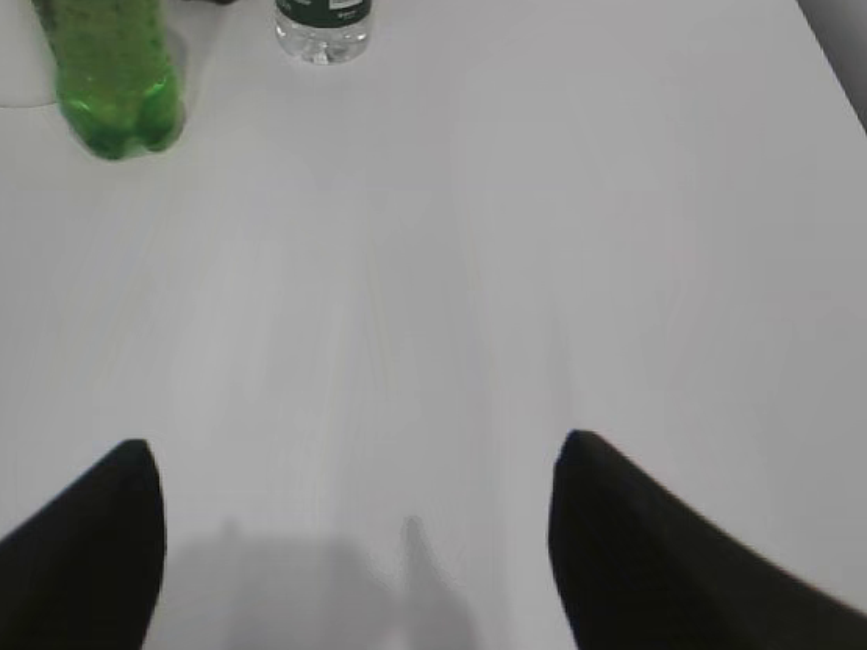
Input: how far do I still have to push forward to be even with the green bottle
(Unit: cm)
Output: Approx. 28.3 cm
Input: how far left or right do the fingers have to go to be in line with the green bottle
(Unit: cm)
Output: 10.9 cm to the left
